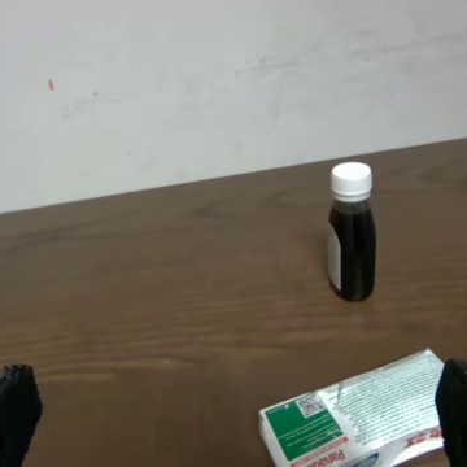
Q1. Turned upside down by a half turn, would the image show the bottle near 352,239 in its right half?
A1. no

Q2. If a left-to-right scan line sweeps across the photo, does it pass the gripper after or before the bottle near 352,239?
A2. before

